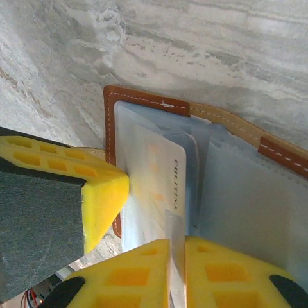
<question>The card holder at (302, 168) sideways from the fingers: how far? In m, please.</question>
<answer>Right: 0.039 m</answer>
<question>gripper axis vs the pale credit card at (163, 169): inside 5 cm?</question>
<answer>Yes</answer>
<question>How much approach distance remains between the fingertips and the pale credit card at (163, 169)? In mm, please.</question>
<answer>18 mm</answer>
